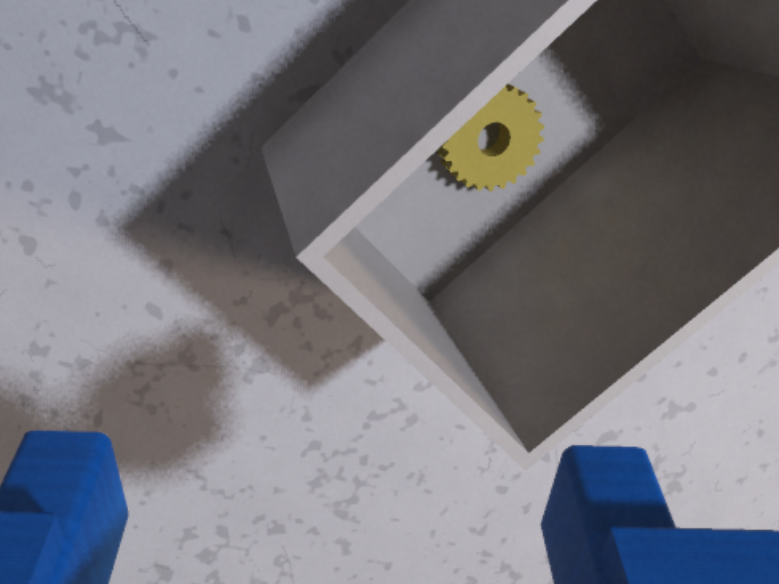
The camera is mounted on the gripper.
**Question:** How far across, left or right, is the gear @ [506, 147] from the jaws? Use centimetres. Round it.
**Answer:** right 5 centimetres

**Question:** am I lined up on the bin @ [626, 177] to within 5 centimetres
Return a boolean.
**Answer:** false

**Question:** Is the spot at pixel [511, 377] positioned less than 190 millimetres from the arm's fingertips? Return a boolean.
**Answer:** true

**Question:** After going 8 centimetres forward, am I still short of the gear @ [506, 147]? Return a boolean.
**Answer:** true

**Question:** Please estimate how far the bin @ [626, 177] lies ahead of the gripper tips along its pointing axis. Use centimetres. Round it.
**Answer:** around 11 centimetres

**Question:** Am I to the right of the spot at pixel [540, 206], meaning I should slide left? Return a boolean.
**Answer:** false

